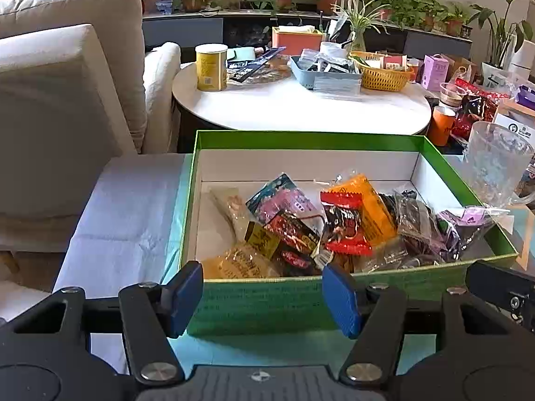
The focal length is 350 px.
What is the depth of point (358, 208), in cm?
29.1
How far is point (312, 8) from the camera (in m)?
2.230
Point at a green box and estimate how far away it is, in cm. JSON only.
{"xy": [246, 160], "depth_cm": 39.9}
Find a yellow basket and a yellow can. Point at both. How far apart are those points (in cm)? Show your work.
Yellow basket: at (389, 80), depth ≈ 95.8 cm
Yellow can: at (209, 54), depth ≈ 85.7 cm
Offset across the image ≈ 51.4 cm
Depth offset = 95.8 - 85.7 = 10.1 cm
Straight-line distance = √(offset across the image² + depth offset²) = √(51.4² + 10.1²) = 52.4 cm
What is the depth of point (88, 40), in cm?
39.1
